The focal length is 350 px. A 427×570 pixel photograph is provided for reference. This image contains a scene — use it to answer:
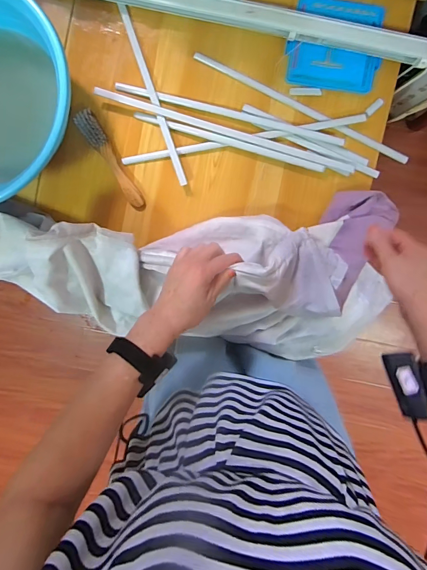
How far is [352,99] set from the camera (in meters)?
0.570

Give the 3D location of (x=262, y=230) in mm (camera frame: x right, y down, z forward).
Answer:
(79, -96, 570)

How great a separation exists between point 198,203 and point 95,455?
15.62 inches

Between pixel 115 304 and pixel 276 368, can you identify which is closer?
pixel 115 304

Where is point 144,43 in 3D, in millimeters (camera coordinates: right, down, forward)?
(-121, -426, 544)

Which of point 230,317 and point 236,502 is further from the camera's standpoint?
point 230,317

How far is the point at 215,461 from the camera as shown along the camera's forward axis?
1.458 ft

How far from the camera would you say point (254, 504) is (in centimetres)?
34.0

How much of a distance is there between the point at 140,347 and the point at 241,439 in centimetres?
16.0

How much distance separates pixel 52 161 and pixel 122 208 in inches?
6.10

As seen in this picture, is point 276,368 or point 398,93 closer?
point 276,368

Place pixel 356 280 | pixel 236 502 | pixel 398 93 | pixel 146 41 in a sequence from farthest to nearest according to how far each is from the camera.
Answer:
pixel 398 93
pixel 356 280
pixel 146 41
pixel 236 502

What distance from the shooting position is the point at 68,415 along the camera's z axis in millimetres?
420

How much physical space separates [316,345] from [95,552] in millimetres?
471

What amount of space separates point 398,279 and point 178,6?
0.551 meters

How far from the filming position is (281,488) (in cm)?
36.1

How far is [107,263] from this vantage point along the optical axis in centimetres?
55.8

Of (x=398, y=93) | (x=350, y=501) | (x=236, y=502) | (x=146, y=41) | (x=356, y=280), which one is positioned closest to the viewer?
(x=236, y=502)

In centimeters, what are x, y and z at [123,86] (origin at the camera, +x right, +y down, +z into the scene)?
(-15.9, -35.5, 56.1)

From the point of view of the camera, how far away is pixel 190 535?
11.84 inches

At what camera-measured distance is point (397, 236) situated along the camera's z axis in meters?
0.488

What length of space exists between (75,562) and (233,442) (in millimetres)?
191

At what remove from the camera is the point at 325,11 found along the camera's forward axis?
20.77 inches
